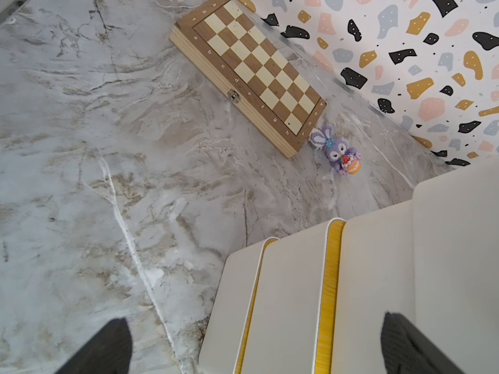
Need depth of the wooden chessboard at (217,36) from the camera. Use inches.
The wooden chessboard at (217,36) sits about 17.1 inches away.
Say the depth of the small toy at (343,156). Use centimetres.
Depth: 48.9 centimetres.
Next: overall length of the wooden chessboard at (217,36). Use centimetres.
Roughly 23.6 centimetres.
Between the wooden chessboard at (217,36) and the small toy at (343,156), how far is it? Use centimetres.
Looks like 25.9 centimetres.
